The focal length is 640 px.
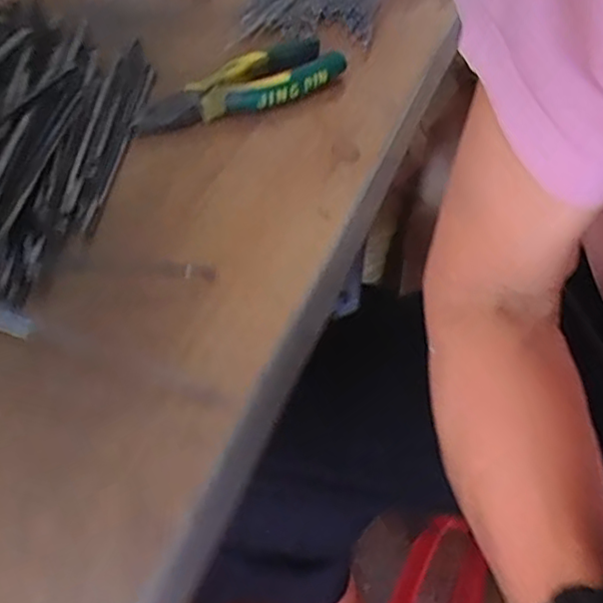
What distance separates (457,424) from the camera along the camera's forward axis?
0.288 meters

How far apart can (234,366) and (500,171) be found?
0.151 m

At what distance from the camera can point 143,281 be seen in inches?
13.18

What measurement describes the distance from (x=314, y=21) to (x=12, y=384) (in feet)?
1.282

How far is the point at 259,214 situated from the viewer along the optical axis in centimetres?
38.4

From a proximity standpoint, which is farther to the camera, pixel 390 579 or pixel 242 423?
pixel 390 579

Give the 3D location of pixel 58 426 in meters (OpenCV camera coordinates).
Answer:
(-0.105, 0.054, 0.279)

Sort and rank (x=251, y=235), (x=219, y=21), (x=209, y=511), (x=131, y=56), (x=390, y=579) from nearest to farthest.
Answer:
(x=209, y=511), (x=251, y=235), (x=131, y=56), (x=219, y=21), (x=390, y=579)

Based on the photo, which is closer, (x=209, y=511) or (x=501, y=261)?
(x=209, y=511)

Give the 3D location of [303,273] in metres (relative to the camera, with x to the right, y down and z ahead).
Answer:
(0.001, -0.015, 0.351)

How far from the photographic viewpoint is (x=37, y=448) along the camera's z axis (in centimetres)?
27.3

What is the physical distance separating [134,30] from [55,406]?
0.356m

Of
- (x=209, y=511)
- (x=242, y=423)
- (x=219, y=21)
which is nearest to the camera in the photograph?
(x=209, y=511)

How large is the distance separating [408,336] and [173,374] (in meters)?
0.179

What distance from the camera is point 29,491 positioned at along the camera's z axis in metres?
0.261

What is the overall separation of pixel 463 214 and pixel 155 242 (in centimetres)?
16.9

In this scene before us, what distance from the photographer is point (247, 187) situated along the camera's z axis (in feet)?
1.318

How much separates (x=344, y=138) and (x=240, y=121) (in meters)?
0.073

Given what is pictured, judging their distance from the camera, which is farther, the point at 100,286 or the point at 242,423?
the point at 100,286

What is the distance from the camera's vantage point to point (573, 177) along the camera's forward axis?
0.264 metres

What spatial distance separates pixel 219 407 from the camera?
292mm

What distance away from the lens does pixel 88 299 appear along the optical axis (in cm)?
33.1

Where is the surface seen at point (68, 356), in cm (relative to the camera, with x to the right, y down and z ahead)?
(-11.0, 2.6, 30.4)
